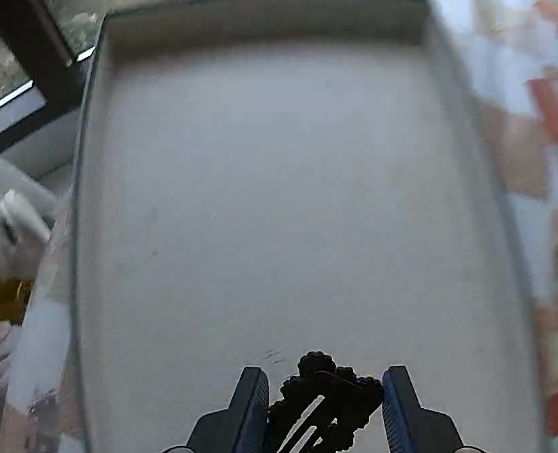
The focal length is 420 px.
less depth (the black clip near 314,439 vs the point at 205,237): black clip near 314,439
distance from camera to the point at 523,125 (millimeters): 245
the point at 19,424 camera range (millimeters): 185
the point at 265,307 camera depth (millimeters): 199
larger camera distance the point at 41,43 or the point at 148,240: point at 41,43
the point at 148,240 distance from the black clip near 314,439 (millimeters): 139
